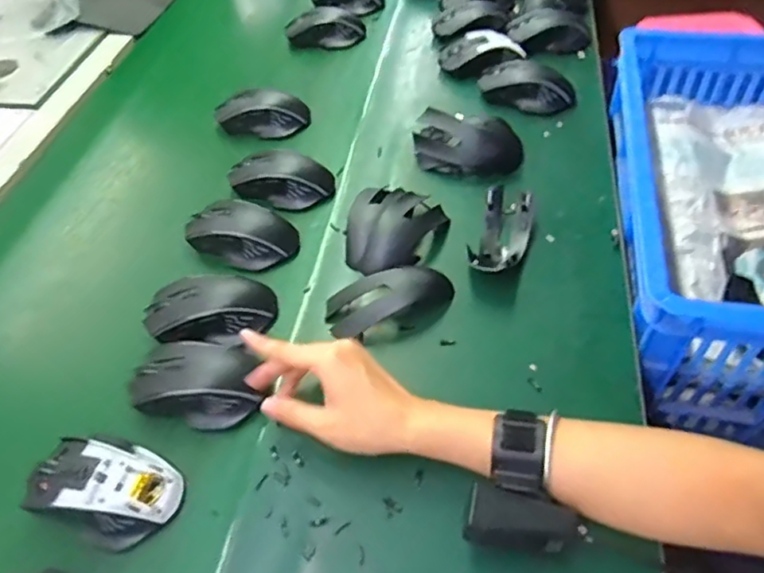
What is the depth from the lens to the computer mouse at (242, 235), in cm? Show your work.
Edge pixels: (196, 213), (293, 258)
Real size across the line of sight ≈ 11.1 cm
Size in pixels = √((293 − 196)² + (258 − 213)²) = 107 px
Focal length ≈ 600 px
Depth = focal length × real size / size in pixels = 600 × 11.1 / 107 = 62.2 cm
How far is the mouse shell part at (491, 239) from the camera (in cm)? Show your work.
Edge pixels: (523, 192), (492, 273)
Real size across the line of sight ≈ 8.6 cm
Size in pixels = √((523 − 492)² + (273 − 192)²) = 87 px
Depth = focal length × real size / size in pixels = 600 × 8.6 / 87 = 59.3 cm
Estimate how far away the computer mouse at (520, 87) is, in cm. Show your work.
Edge pixels: (479, 77), (576, 104)
Real size across the line of sight ≈ 12.9 cm
Size in pixels = √((576 − 479)² + (104 − 77)²) = 101 px
Depth = focal length × real size / size in pixels = 600 × 12.9 / 101 = 76.6 cm
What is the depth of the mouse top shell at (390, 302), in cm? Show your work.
Edge pixels: (325, 317), (453, 286)
Real size across the line of sight ≈ 12.3 cm
Size in pixels = √((453 − 325)² + (317 − 286)²) = 132 px
Depth = focal length × real size / size in pixels = 600 × 12.3 / 132 = 55.9 cm
